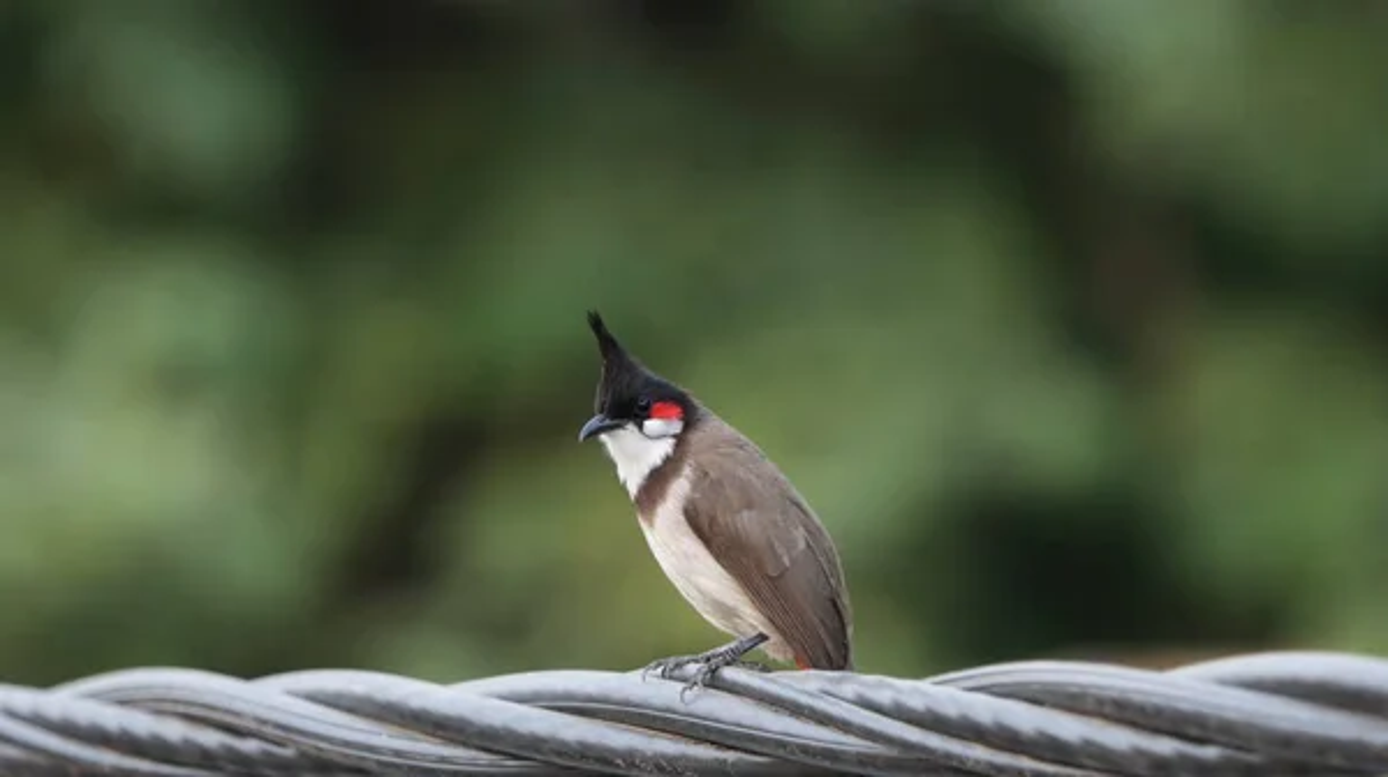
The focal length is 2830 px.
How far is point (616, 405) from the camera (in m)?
0.941
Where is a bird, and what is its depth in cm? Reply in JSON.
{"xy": [722, 523], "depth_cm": 92.4}
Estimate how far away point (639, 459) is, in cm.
95.8
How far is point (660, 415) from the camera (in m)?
0.945
